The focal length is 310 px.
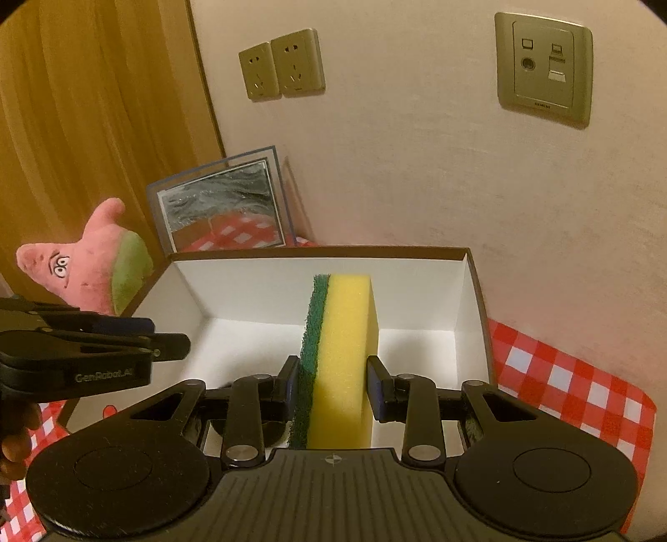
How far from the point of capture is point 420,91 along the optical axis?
0.255 m

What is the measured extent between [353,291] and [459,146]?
21.1 cm

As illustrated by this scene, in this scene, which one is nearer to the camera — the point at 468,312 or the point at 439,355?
the point at 468,312

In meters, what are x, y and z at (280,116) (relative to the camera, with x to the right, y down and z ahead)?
(-0.077, -0.256, 0.409)

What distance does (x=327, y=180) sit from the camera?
426 millimetres

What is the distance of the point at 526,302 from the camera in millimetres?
301

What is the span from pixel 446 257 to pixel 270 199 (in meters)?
0.287

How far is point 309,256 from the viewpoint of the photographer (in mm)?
307

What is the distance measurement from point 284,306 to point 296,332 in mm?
38

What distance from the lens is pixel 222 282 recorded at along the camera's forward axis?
358 millimetres

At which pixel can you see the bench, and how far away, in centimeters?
(584, 388), 24.4 centimeters

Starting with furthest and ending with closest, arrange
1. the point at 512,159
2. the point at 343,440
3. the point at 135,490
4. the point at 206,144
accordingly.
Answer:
the point at 206,144
the point at 512,159
the point at 343,440
the point at 135,490

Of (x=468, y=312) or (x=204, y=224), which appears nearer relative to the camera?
(x=468, y=312)

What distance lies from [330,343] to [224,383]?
0.829 ft

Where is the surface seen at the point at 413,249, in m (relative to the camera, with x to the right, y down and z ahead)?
(0.074, -0.035, 0.277)

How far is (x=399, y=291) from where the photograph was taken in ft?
1.022

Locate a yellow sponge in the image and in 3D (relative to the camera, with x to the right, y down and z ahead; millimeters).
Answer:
(344, 355), at (5, 28, 130)

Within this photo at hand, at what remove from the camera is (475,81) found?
0.210 metres

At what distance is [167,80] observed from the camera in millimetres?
411
